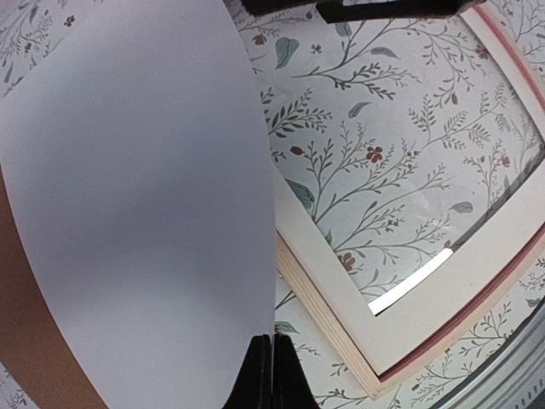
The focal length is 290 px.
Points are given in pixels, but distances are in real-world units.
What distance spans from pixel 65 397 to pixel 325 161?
0.369 m

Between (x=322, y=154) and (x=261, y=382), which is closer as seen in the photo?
(x=261, y=382)

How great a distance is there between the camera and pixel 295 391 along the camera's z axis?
0.200 ft

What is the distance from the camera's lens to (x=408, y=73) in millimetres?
220

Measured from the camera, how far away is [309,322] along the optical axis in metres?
0.214

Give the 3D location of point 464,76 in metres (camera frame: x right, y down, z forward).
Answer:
(0.186, -0.119, 0.217)

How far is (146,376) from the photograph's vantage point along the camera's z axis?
8.26 inches

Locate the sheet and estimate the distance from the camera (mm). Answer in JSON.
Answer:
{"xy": [145, 213], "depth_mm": 221}

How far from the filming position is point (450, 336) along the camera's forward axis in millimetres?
190

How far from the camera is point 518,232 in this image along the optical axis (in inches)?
8.03

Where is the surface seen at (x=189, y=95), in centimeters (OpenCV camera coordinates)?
(-6.6, -8.6, 22.3)

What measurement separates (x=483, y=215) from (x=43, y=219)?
413mm

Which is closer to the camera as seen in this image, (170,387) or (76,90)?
(170,387)

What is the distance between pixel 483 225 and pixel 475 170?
4.9 centimetres

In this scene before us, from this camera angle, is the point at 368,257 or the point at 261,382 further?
the point at 368,257

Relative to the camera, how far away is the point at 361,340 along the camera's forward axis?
0.671 ft

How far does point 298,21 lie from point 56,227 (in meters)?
0.294

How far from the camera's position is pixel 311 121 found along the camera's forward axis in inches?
8.69
